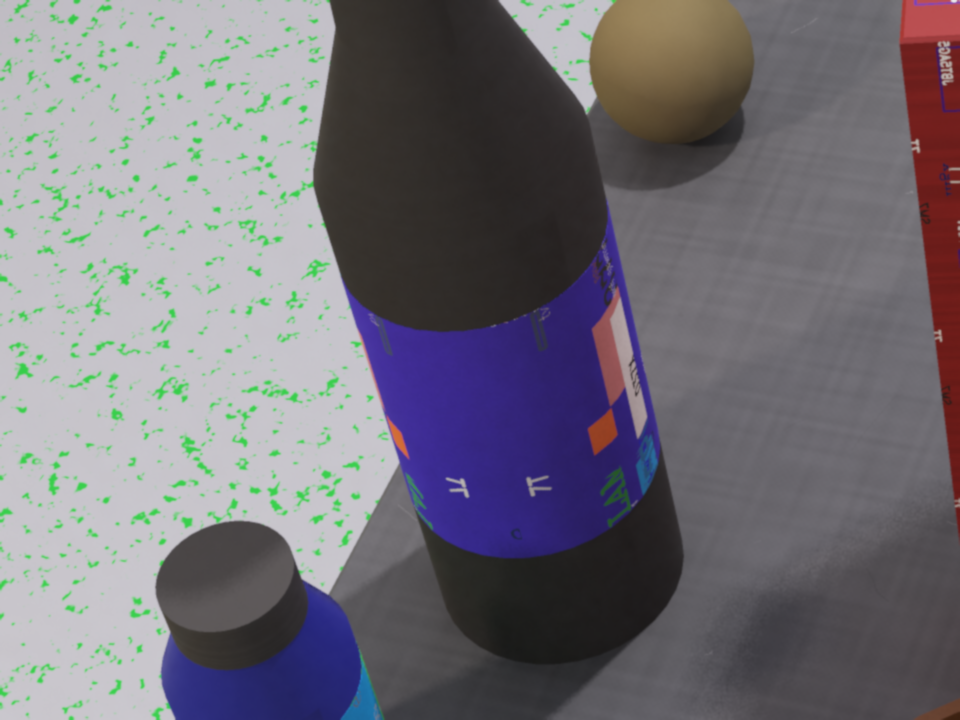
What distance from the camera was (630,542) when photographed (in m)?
0.699

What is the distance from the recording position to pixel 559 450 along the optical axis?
66.6cm

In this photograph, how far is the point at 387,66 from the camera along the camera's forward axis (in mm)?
603

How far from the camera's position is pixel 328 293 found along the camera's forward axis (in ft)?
5.687

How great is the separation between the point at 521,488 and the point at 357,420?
3.252 ft

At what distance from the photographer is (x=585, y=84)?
1815 millimetres

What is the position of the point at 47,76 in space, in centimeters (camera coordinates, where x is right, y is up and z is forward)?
(-27.4, 18.0, 191.9)

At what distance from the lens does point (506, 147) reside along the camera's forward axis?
0.613 meters

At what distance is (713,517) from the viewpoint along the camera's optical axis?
73.9 centimetres

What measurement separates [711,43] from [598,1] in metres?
1.071

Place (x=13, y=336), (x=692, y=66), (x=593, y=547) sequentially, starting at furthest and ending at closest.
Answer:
1. (x=13, y=336)
2. (x=692, y=66)
3. (x=593, y=547)

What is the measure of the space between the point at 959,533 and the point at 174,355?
44.17 inches

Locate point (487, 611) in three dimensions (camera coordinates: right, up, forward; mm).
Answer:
(2, -59, 710)

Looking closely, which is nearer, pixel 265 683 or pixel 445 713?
pixel 265 683

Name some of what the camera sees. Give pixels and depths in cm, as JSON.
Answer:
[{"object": "ball", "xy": [671, 67], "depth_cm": 80.2}]

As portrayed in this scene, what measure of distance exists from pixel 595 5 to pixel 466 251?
49.69 inches

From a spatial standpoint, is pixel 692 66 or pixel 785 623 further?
pixel 692 66

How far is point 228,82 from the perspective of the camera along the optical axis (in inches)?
74.04
